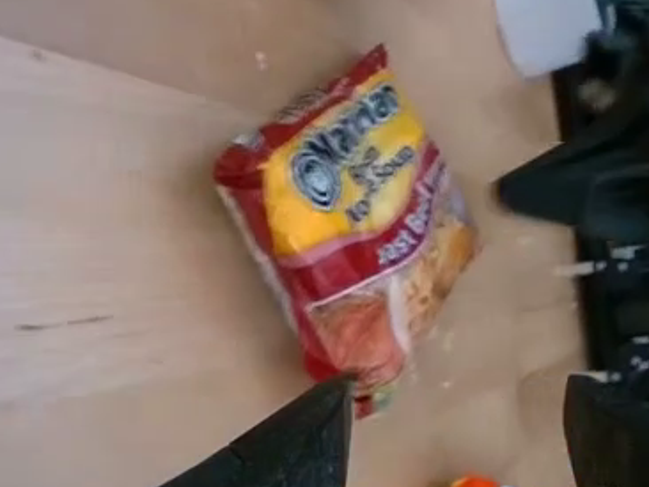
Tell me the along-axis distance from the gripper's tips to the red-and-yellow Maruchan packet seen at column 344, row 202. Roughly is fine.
0.10 metres.
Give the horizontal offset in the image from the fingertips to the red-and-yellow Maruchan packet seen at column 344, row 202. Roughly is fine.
Left by 0.03 metres.
